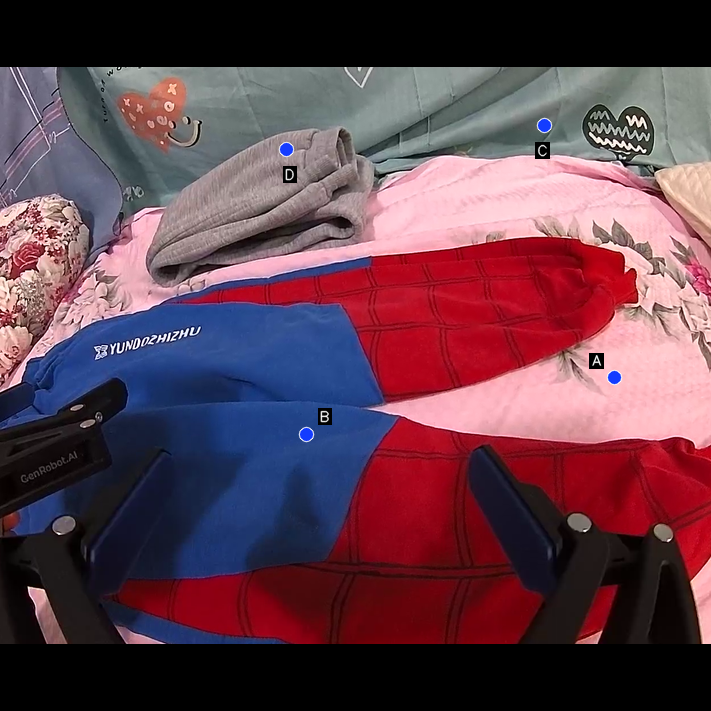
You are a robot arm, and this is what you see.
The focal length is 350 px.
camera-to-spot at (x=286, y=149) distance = 33.9 centimeters
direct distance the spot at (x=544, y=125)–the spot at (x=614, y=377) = 39.9 centimeters
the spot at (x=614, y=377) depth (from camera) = 19.0 centimeters
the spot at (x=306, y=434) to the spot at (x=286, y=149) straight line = 31.6 centimeters
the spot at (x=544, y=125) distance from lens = 37.1 centimeters
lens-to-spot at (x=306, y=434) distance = 18.9 centimeters
